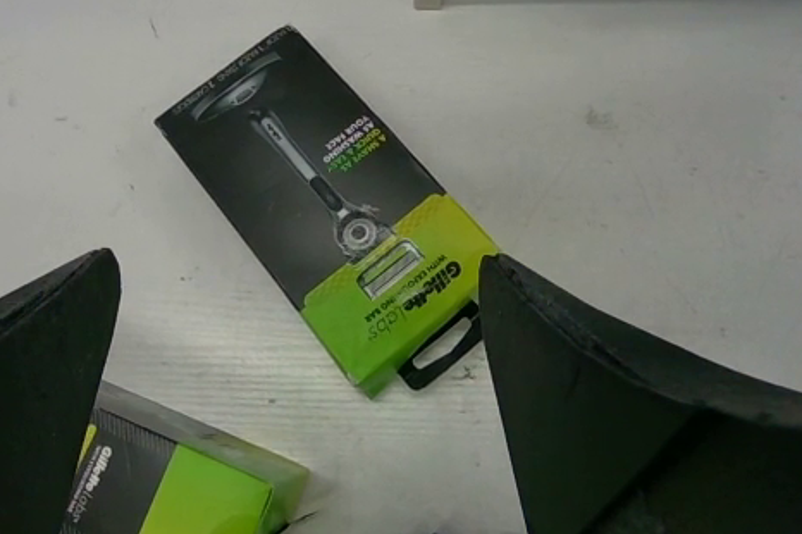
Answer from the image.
Input: To place the black-and-green razor box @ <183, 507> at the black-and-lime pack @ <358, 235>, would a person move it down or up in the picture?
[A] down [B] up
Output: B
Input: Pick the black-and-lime pack as your reference: is the black-and-green razor box @ <183, 507> to the left or to the right in the frame?
[A] left [B] right
Output: A
Input: Does pushing the gripper 0.2 meters ahead make its fingertips undershoot the black-and-lime pack?
[A] No [B] Yes
Output: A
